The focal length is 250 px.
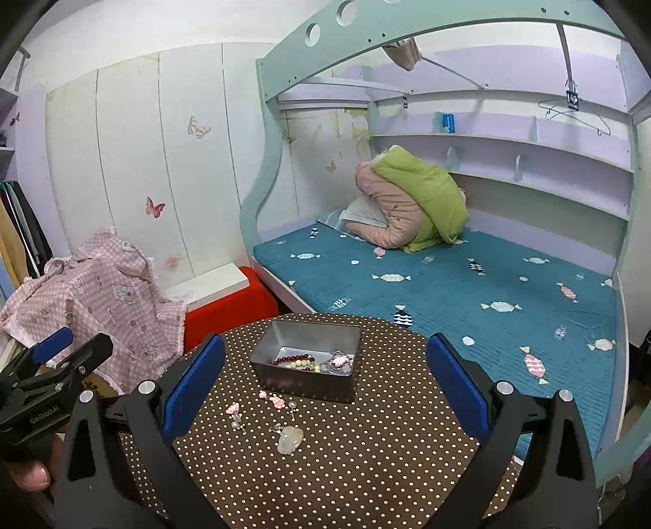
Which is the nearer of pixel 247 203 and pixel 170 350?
pixel 170 350

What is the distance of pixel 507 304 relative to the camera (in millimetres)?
790

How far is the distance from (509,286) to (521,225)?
1.804ft

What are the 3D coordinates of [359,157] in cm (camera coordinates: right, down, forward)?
(27.3, -84.4, 184.0)

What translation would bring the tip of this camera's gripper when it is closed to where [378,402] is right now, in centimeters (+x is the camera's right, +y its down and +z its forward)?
(7.3, 15.2, 17.5)

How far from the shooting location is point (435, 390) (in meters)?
0.300

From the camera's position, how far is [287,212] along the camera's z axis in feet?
5.450

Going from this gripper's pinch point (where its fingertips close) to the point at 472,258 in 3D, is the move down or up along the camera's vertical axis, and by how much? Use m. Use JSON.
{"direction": "up", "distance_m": 0.071}

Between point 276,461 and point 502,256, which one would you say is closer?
point 276,461

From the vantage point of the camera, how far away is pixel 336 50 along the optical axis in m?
0.687

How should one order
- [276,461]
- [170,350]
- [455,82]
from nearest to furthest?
[276,461] < [170,350] < [455,82]

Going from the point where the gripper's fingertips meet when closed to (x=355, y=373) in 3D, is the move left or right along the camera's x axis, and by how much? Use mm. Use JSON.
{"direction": "right", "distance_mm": 39}

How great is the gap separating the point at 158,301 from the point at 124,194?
0.638 meters

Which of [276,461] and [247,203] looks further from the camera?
[247,203]

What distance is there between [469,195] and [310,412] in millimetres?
1580

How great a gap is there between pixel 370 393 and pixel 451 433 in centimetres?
13.1

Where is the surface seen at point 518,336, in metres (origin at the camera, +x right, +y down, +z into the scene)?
(0.659, 0.242, 0.642)

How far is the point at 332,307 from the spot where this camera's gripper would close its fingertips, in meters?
0.846

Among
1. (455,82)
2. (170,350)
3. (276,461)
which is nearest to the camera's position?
(276,461)

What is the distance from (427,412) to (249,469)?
0.242m

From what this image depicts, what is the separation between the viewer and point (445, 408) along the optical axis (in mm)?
271

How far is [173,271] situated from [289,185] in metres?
0.932

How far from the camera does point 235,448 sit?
252 millimetres

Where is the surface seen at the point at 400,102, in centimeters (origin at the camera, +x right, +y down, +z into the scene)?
(55.7, -120.0, 151.8)

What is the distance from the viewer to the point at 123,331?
0.747 meters

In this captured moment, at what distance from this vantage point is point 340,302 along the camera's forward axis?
989 mm

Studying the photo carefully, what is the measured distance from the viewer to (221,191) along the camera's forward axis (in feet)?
4.493
